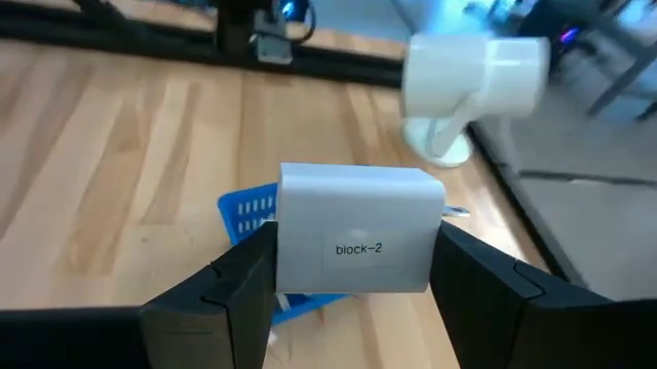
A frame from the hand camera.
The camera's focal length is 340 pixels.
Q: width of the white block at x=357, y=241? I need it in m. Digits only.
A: 0.045
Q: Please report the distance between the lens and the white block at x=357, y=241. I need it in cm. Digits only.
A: 9.2
